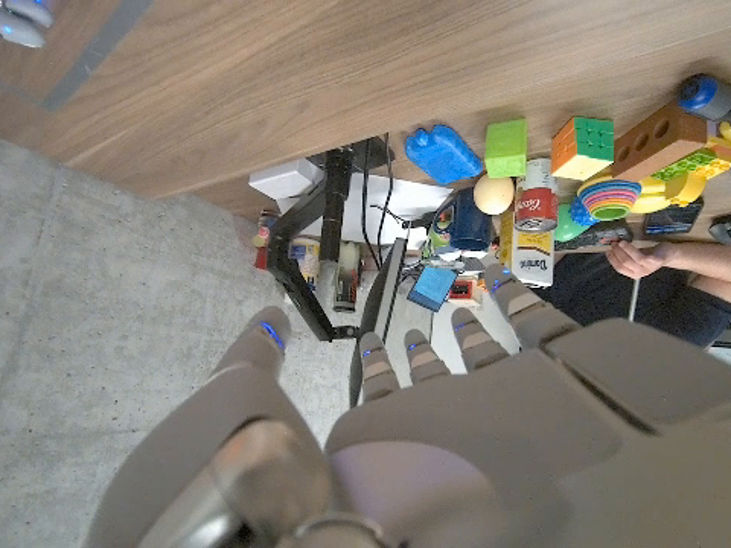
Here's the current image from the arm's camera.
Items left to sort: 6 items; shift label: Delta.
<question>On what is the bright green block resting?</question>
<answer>The wooden tabletop</answer>
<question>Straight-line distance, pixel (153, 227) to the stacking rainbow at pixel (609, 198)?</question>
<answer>Between pixel (153, 227) and the stacking rainbow at pixel (609, 198), the distance is 961 millimeters.</answer>
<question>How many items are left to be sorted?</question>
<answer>There are 6 items left to be sorted.</answer>
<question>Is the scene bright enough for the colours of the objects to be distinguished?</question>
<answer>Yes, the scene is lit well enough for the colours to be clearly distinguished.</answer>
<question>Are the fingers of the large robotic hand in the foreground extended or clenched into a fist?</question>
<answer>Extended</answer>
